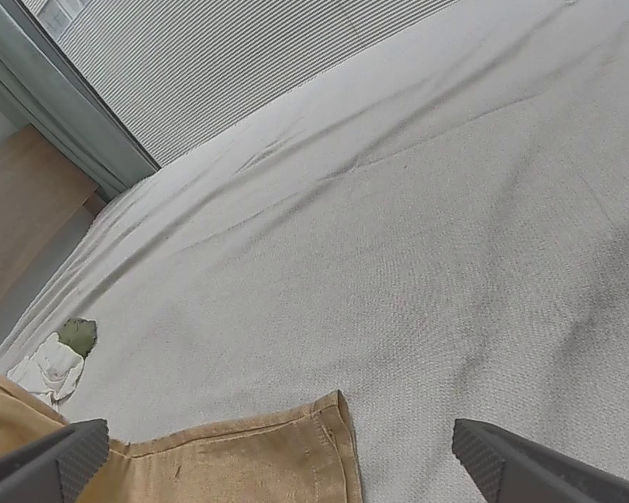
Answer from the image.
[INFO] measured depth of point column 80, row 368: 0.48 m.
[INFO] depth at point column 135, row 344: 0.44 m.
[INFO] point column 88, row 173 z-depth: 1.31 m.
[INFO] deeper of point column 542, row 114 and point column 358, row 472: Point column 542, row 114.
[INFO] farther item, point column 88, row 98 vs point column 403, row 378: Point column 88, row 98.
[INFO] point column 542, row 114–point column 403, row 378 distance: 0.29 m.
